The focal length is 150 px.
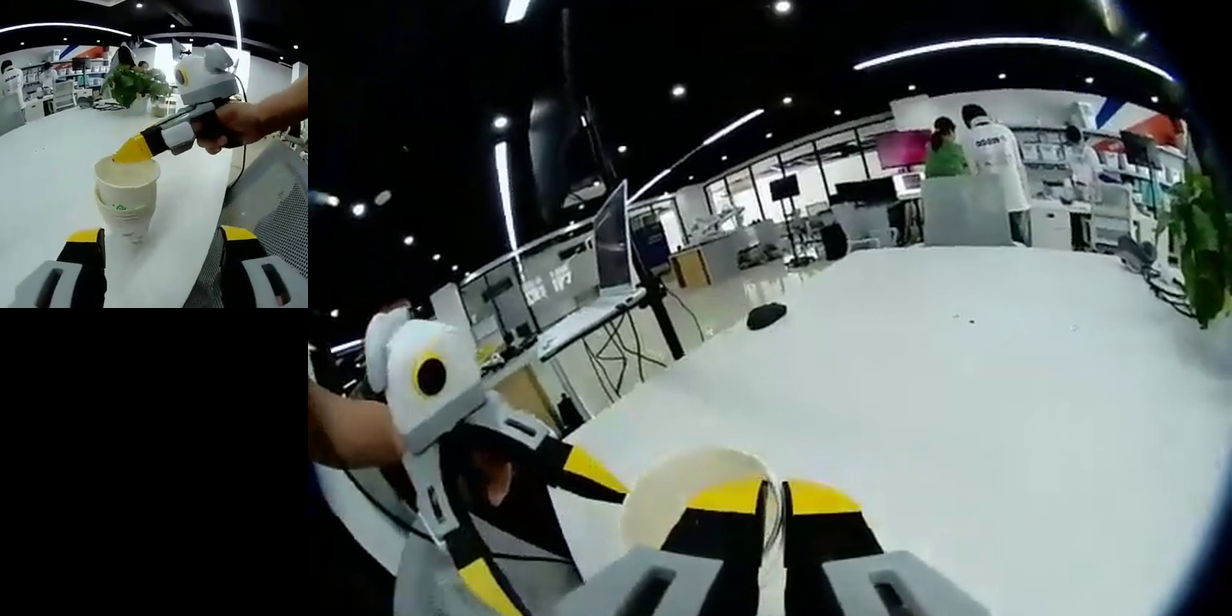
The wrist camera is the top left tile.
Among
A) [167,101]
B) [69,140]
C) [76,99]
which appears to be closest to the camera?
[69,140]

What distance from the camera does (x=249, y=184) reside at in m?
0.29

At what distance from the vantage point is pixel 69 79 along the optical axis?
428.1cm

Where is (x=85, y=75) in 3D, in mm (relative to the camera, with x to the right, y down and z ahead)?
(-1930, -2195, 3474)

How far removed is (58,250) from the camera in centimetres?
17.2

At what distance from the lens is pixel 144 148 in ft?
0.57

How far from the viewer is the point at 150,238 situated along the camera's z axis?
0.22m

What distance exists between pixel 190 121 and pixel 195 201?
0.20m

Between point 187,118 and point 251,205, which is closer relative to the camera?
point 187,118

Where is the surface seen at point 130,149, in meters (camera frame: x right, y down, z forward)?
(-0.028, -0.005, 0.174)

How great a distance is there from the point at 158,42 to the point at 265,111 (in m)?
6.71

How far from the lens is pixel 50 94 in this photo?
268.0 centimetres

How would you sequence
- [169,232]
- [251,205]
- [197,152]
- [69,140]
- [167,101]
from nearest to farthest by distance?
[169,232]
[251,205]
[197,152]
[69,140]
[167,101]

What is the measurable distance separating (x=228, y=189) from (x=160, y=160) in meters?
0.21

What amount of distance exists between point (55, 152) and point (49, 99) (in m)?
2.79

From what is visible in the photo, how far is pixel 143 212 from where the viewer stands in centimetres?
15.9

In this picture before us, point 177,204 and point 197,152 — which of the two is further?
point 197,152

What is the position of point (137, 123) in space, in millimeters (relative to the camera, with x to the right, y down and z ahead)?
(-83, -153, 730)

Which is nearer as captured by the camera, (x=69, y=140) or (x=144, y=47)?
(x=69, y=140)

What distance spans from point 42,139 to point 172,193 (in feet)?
1.98

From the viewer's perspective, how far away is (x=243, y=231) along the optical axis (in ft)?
0.26

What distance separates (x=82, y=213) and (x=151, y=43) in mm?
6763

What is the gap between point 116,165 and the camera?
0.581ft
